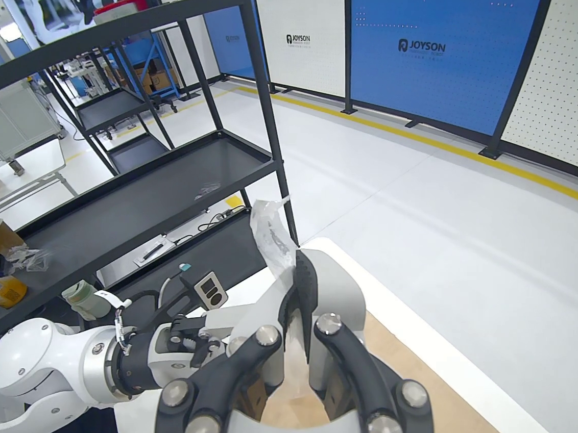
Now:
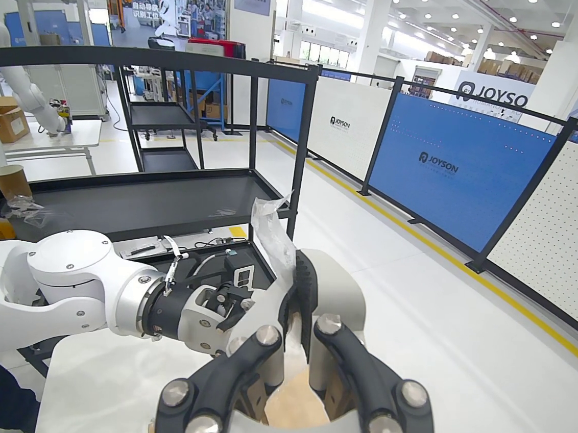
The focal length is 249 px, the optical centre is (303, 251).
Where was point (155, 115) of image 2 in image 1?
[105, 110]
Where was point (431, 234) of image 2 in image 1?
[434, 132]
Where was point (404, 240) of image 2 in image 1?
[407, 148]
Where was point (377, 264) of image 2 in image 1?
[386, 184]
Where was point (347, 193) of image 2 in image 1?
[331, 117]
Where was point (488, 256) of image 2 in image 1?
[503, 137]
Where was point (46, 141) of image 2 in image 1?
[17, 182]
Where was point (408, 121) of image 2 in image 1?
[374, 8]
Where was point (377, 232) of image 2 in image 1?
[376, 150]
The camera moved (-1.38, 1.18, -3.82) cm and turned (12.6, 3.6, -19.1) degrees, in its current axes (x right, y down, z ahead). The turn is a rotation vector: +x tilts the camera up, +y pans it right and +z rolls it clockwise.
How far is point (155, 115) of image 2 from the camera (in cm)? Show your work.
Match in image 1: (105, 110)
Lens distortion: too large to triangulate
Estimated depth ≈ 137.8 cm
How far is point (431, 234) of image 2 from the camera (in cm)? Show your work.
Match in image 1: (434, 132)
Lens distortion: too large to triangulate
Estimated depth ≈ 228.6 cm
